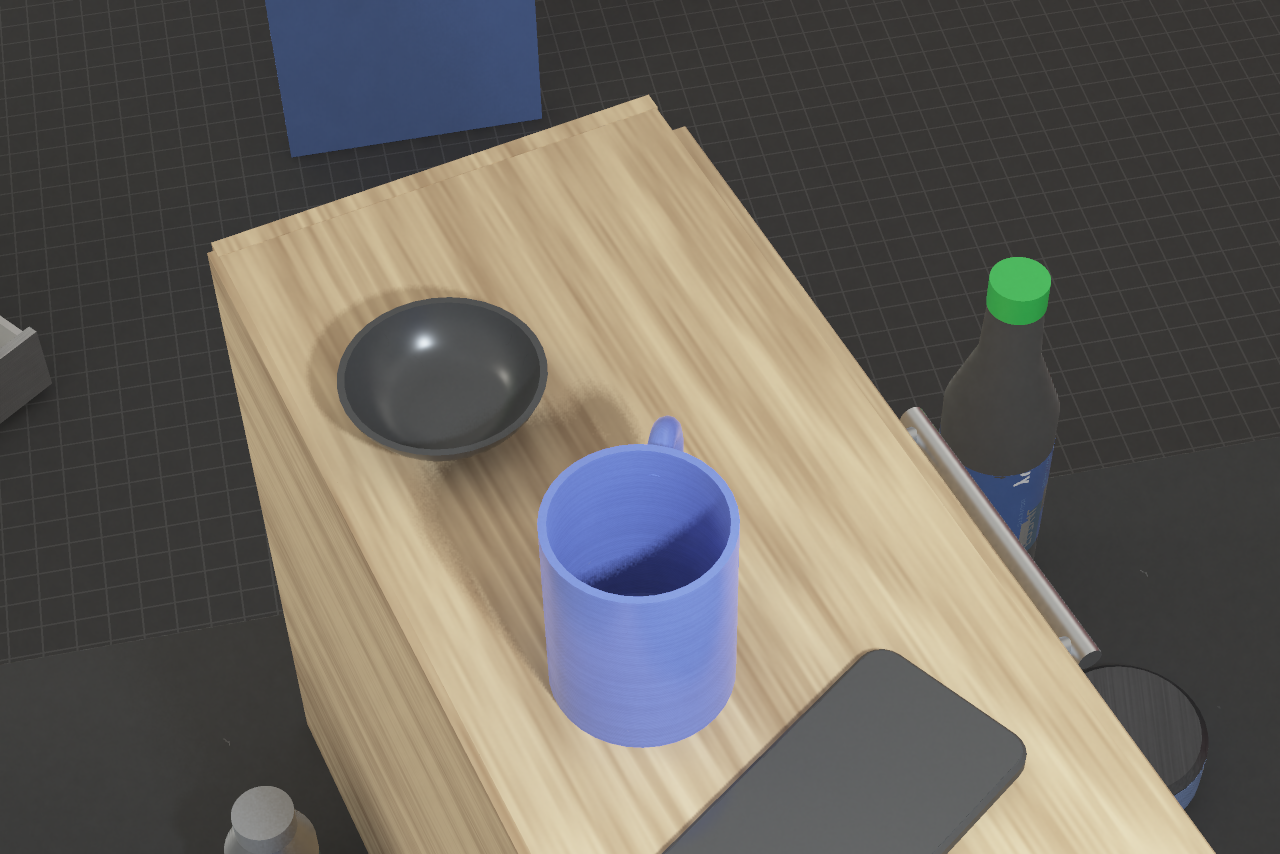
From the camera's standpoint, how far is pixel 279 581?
1.213m

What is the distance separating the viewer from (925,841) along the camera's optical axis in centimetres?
84.6

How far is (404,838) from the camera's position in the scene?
44.02 inches

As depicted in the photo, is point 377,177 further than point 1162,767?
Yes

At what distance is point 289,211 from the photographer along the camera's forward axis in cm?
290.7

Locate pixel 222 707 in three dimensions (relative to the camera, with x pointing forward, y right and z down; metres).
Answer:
(1.327, -0.225, 0.151)

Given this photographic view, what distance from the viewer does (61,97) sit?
3.041 meters

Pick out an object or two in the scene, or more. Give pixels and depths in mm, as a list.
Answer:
- bottle [1008, 400]: 1243 mm
- bowl [442, 378]: 992 mm

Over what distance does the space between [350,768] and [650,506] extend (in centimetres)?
38.8

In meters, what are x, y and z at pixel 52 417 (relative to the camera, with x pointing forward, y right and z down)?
(2.705, -0.644, -0.010)

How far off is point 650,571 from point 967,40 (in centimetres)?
227.5

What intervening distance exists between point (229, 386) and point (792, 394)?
181.6cm

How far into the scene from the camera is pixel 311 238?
105.0 centimetres

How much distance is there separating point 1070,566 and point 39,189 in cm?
186.2

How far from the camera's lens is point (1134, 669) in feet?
4.240

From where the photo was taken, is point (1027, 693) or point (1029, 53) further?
point (1029, 53)

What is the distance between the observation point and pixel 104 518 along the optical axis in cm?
261.3

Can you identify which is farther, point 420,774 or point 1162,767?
point 1162,767
